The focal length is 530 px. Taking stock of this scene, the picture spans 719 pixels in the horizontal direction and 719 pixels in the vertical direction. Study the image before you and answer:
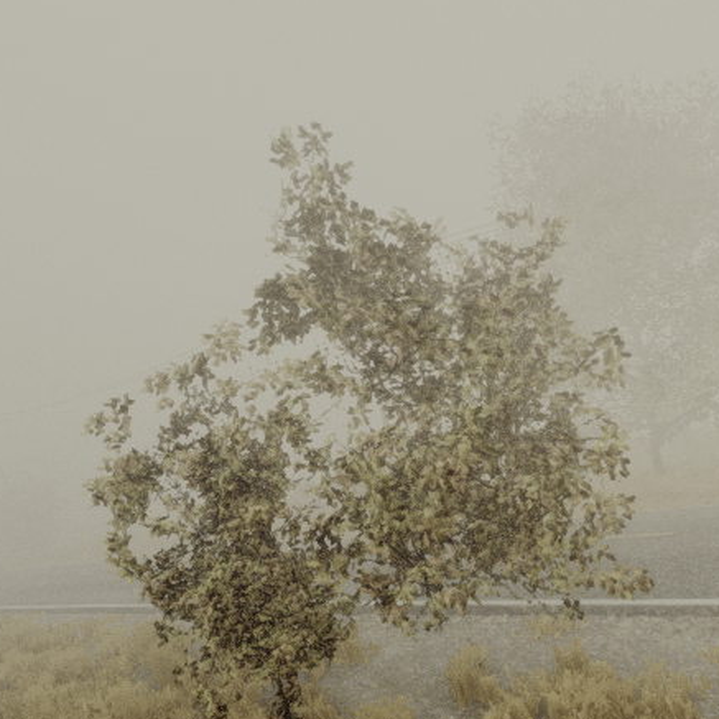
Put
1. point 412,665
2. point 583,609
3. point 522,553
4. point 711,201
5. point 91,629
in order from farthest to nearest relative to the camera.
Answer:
point 711,201 → point 91,629 → point 583,609 → point 412,665 → point 522,553

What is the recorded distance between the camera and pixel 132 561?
15.7ft

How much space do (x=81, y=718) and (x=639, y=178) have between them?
68.7 ft

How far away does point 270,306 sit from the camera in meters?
5.45

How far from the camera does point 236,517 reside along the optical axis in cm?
459

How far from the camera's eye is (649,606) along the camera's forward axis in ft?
21.3

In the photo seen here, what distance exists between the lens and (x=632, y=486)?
16928 mm

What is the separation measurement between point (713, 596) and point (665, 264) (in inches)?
558

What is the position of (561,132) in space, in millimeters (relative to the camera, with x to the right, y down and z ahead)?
(6968, -7652, 18398)

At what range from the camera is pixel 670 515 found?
37.3 feet

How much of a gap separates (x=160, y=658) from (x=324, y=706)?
3924 mm

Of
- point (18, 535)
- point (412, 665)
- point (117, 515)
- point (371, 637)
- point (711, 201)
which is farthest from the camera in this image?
point (18, 535)

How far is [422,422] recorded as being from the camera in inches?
219

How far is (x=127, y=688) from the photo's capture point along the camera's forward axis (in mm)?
6477

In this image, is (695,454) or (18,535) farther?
(18,535)

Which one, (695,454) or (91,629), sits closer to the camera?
(91,629)

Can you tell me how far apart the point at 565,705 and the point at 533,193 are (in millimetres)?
18497

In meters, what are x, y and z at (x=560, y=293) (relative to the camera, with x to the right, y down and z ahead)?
(7.91, -2.51, 20.46)

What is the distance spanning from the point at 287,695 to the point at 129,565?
190 centimetres

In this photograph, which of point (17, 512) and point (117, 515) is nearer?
point (117, 515)

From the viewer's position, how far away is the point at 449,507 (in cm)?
460

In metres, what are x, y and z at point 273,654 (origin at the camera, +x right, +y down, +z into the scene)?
(-0.80, 2.79, 4.77)
